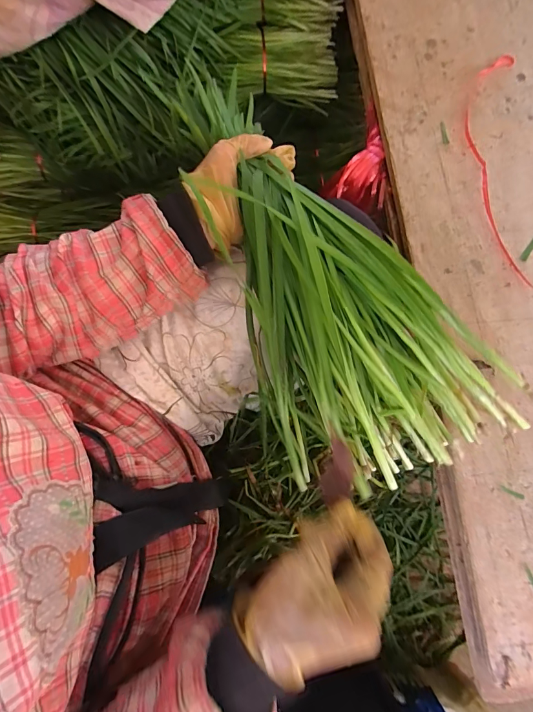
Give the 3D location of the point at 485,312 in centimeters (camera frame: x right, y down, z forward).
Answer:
(22.6, -4.6, 37.6)

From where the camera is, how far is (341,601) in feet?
0.72

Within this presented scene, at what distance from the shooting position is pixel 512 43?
45.4 cm

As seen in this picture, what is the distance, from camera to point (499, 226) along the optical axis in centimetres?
39.8

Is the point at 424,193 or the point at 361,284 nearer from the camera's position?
the point at 361,284

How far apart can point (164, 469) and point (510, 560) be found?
318mm

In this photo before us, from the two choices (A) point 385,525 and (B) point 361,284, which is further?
(A) point 385,525

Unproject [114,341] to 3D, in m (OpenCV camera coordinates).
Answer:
(-0.146, -0.014, 0.341)

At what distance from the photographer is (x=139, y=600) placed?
0.29m

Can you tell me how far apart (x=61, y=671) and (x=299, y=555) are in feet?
0.56

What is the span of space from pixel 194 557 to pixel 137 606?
91 mm

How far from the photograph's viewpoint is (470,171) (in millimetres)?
411

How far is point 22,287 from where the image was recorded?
275mm

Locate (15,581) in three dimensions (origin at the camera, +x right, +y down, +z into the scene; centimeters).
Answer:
(-12.9, 11.5, 18.5)

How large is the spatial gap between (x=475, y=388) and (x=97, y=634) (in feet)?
1.11

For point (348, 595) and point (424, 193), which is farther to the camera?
point (424, 193)

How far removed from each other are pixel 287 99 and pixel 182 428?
1.898 ft

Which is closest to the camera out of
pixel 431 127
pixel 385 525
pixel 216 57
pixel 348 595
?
pixel 348 595

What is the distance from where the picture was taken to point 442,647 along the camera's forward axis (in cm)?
65.5

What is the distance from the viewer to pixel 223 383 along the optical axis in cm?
38.7

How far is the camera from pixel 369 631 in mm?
218

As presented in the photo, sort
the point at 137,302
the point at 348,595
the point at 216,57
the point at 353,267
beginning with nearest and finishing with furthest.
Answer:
the point at 348,595 < the point at 353,267 < the point at 137,302 < the point at 216,57

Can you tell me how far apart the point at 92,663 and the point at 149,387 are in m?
0.22
